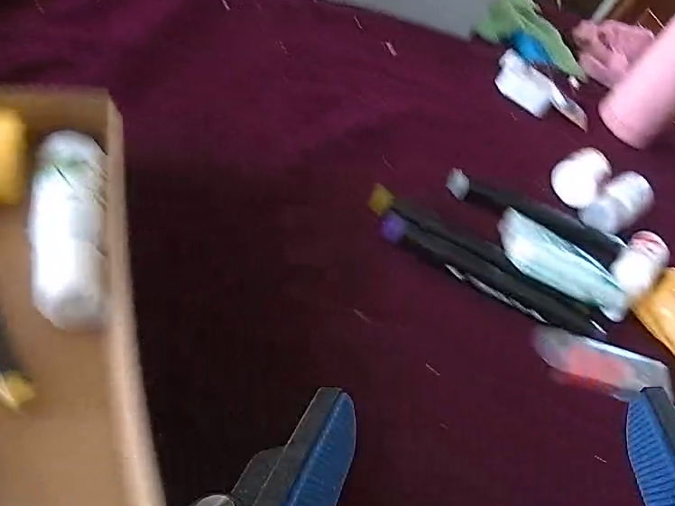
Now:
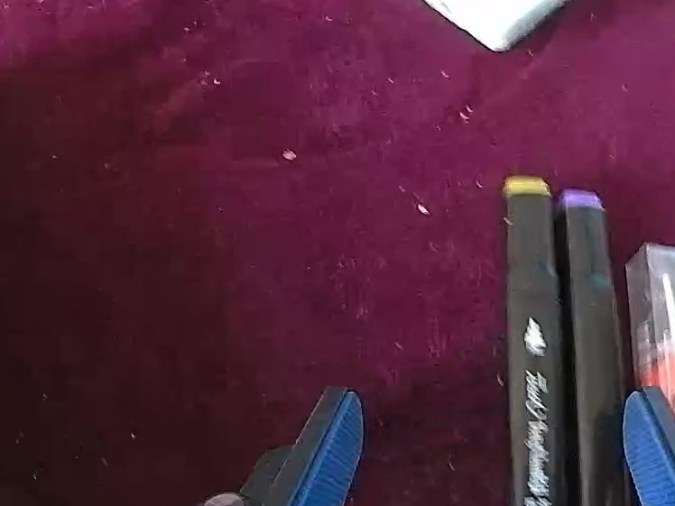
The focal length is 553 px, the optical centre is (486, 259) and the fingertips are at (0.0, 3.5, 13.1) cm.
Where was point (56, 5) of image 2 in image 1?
[203, 132]
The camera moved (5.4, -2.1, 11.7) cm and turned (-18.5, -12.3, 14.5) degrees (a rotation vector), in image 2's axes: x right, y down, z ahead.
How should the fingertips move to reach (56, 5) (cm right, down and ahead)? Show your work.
Same point in image 1: (203, 132)
Lens distortion: too large to triangulate
Depth ~ 16.0 cm
Right of the camera ~ -18.0 cm
Down from the camera ~ -10.6 cm
From the fingertips = (right, down, depth) - fingertips = (-18.0, -10.6, 16.0) - (0.0, 3.5, 13.1) = (-18.0, -14.1, 2.9) cm
Between the fingers? no
